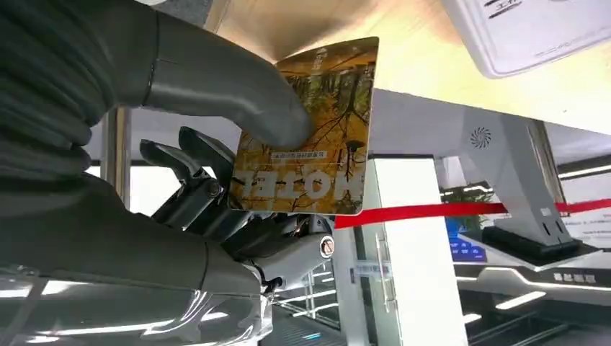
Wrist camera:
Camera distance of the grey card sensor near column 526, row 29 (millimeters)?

approx. 109 mm

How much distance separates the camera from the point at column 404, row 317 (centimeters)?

approx. 309.2 cm

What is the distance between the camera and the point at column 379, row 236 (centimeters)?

approx. 334.9 cm

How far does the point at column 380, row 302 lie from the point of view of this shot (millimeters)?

approx. 3368 mm

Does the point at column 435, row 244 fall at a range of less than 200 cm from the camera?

no

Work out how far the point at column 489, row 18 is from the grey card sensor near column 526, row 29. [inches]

approx. 0.8 in

